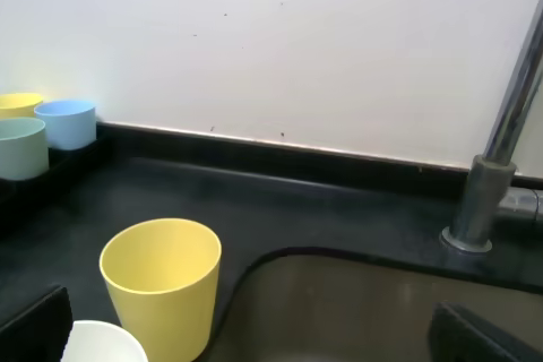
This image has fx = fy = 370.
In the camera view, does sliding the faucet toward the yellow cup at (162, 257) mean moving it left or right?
Left.
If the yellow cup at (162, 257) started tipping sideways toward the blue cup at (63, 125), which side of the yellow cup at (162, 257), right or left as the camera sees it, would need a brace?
Left.
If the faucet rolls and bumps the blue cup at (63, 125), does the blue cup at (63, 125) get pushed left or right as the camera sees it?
Left.
